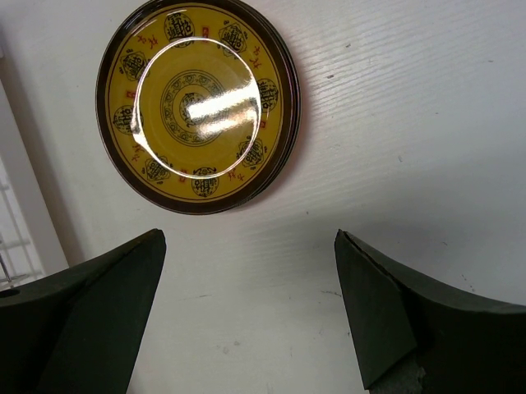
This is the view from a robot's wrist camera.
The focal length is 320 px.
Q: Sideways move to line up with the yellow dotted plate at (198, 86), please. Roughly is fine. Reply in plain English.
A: Seen from the wrist camera, the yellow dotted plate is offset from the fingertips by 0.04 m to the left.
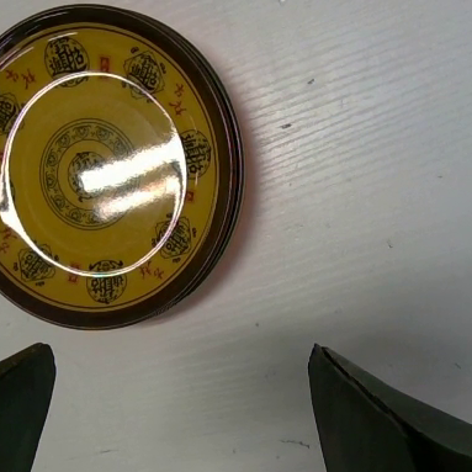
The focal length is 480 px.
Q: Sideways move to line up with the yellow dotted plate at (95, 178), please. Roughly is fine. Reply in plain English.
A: Seen from the wrist camera, the yellow dotted plate is offset from the fingertips by 0.05 m to the left.
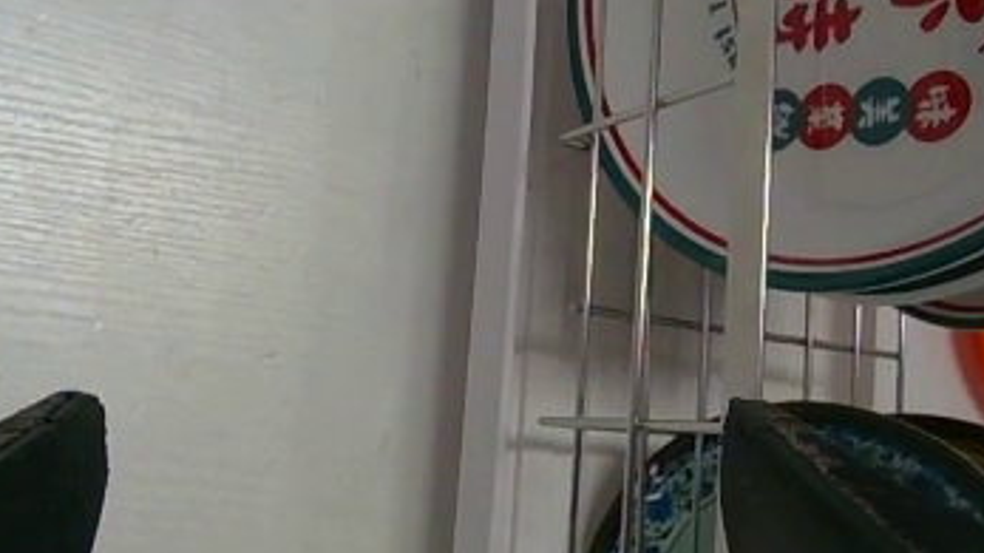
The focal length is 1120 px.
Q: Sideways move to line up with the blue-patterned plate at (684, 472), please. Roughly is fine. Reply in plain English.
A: Seen from the wrist camera, the blue-patterned plate is offset from the fingertips by 0.08 m to the right.
